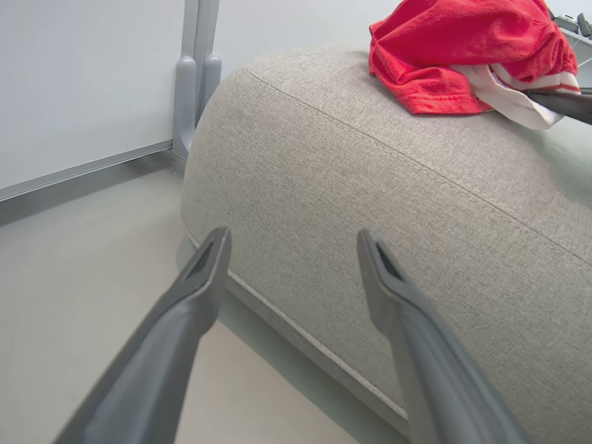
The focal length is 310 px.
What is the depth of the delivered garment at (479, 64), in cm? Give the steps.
Real span ≈ 17.6 cm
Opposite edges: (370, 64), (576, 64)
Span in the image = 576 − 370 = 206 px
Distance from the camera = focal length × real span ÷ span in the image = 310 × 17.6 ÷ 206 = 26.5 cm
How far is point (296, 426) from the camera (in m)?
0.374
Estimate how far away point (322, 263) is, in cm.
28.6
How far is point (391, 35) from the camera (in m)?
0.264
